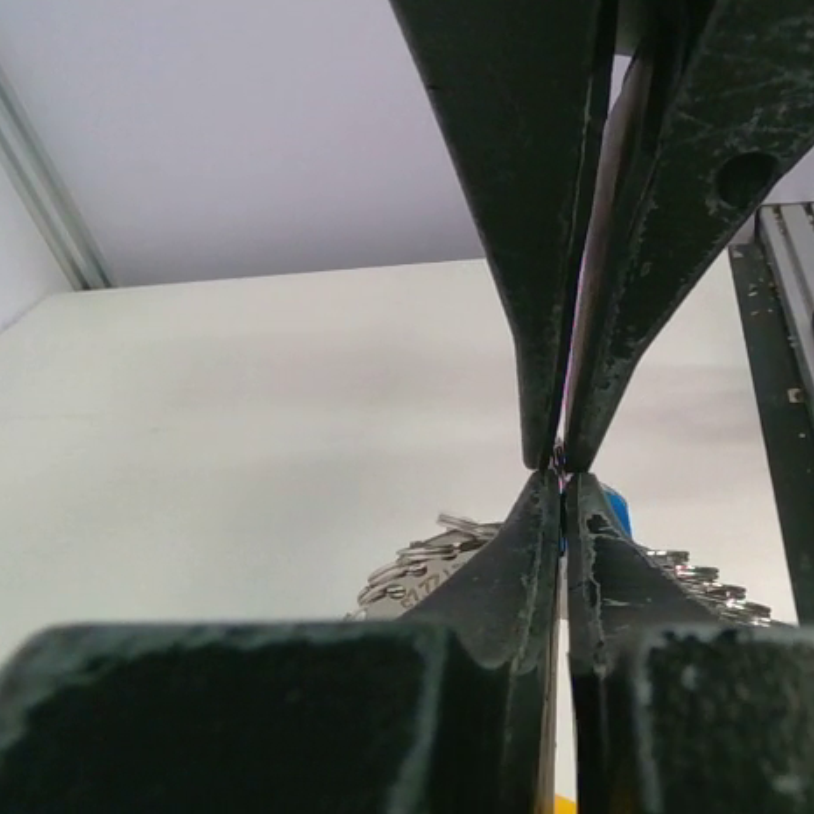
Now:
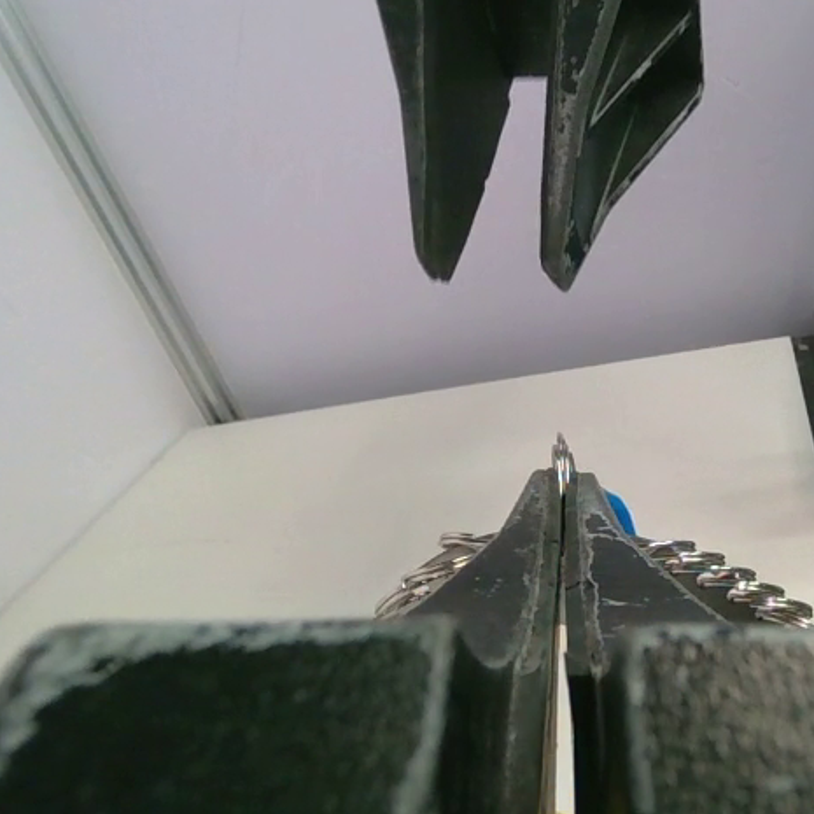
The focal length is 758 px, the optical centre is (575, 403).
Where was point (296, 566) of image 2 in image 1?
[174, 448]
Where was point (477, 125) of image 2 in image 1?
moved
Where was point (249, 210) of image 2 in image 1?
[126, 40]
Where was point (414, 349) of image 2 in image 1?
[318, 223]
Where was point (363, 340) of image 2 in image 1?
[260, 208]
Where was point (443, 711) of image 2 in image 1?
on the gripper
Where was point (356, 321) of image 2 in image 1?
[252, 185]
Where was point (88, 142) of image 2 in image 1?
out of view
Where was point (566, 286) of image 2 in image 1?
moved
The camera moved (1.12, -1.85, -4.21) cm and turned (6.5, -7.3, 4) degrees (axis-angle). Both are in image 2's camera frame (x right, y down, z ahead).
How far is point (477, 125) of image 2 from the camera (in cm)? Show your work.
Same point in image 1: it moved, so can't triangulate
Estimated depth ≈ 19.8 cm
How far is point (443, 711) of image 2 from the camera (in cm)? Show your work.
Same point in image 1: it moves with the camera, so can't triangulate
Estimated depth ≈ 3.4 cm
